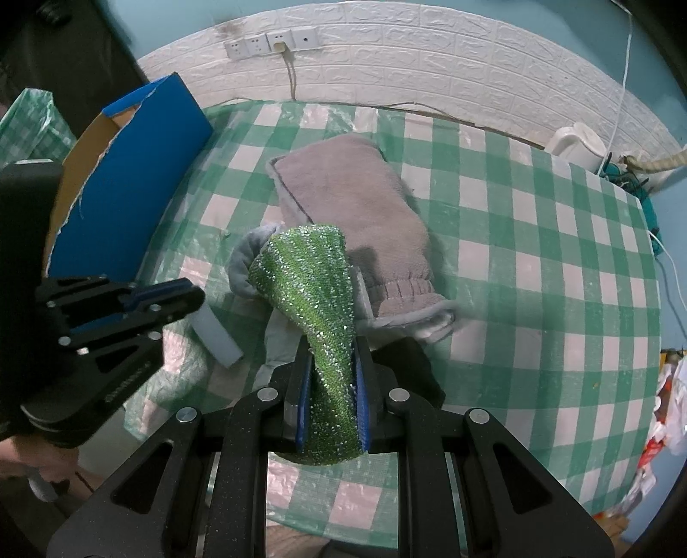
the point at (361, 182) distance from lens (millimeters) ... 201
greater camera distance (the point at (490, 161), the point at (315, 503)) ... point at (490, 161)
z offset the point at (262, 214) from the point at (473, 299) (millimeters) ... 39
